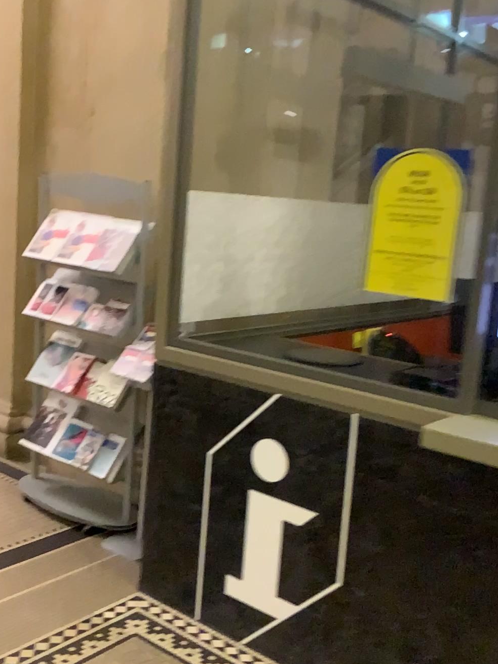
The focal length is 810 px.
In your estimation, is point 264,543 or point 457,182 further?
point 264,543

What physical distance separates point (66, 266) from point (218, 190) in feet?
2.63

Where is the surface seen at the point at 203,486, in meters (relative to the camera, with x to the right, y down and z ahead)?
(-0.16, 0.55, 2.89)

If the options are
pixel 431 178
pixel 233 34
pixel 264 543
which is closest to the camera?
pixel 431 178

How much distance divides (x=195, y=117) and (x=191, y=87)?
868 mm

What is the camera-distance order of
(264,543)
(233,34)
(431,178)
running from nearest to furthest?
1. (431,178)
2. (264,543)
3. (233,34)

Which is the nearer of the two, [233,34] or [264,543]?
[264,543]

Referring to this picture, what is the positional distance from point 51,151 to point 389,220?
101 inches

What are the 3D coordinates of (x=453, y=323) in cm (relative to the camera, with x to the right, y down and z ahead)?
(58, -3, 231)

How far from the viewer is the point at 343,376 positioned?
261 cm

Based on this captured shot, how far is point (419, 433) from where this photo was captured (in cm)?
222

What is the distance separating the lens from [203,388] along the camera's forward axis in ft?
9.49

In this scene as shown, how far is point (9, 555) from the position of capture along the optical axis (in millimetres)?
3310

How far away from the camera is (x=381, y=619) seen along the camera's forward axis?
2500 mm

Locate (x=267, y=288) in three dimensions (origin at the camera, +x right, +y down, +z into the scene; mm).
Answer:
(81, -187, 3506)

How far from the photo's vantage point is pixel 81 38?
4.08 m

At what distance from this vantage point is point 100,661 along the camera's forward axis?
2.64 m

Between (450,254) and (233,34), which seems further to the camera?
(233,34)

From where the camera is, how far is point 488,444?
206 centimetres

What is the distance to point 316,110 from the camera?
12.6ft

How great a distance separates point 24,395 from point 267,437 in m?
2.17

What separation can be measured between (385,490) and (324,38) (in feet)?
7.37

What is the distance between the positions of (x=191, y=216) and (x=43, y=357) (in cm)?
127
